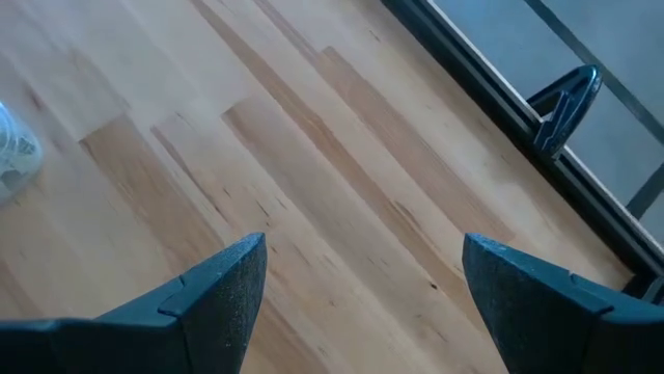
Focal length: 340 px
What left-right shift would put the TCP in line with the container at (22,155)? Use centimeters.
Approximately 20.9 cm left.
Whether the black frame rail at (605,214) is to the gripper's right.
yes
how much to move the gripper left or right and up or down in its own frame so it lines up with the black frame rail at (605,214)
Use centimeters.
Go 21.5 cm right and 6.5 cm down.
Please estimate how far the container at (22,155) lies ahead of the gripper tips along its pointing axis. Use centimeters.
I'd say 10.7 cm.
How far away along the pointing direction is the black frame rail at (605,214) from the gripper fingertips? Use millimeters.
Around 162 mm to go.
